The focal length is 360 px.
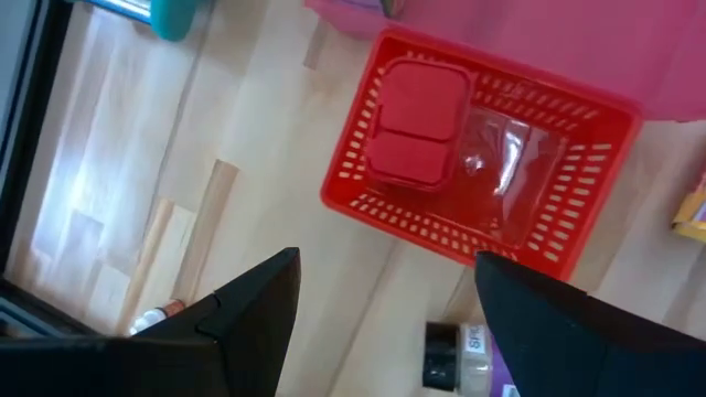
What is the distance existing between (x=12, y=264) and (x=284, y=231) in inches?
11.69

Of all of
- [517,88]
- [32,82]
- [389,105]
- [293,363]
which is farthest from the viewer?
[32,82]

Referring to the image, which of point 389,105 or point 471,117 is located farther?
point 471,117

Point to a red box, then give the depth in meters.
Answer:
(414, 124), 0.183 meters

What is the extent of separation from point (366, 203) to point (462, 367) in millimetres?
122

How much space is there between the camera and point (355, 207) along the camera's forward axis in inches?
8.95

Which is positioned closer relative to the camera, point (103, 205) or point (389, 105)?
point (389, 105)

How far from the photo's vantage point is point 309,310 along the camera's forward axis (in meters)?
0.29

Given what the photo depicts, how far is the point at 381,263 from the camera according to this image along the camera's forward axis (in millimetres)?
278

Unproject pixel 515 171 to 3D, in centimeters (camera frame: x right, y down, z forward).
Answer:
(11.3, -2.2, 25.2)

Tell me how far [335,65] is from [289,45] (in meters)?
0.04

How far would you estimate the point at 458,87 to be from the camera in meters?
0.18

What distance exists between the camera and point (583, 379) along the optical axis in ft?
0.21

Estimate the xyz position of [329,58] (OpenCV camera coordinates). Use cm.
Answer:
(-2.1, -11.1, 27.6)

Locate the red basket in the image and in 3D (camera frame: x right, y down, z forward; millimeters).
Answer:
(552, 210), at (128, 5, 232)

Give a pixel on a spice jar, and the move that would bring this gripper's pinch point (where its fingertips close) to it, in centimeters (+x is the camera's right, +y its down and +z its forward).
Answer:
[458, 355], offset (5.5, 7.9, 11.8)

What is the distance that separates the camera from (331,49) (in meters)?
0.28

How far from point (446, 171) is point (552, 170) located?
0.11 metres

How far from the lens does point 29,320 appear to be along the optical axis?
1.087 feet

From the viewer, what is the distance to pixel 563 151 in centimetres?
24.2
